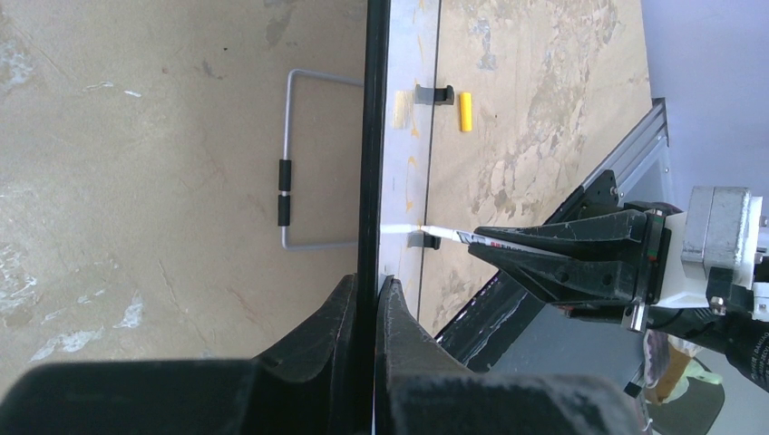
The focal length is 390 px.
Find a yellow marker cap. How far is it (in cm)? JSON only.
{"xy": [465, 99], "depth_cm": 42.5}
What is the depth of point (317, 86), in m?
0.336
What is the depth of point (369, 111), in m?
0.105
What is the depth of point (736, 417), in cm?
138.6
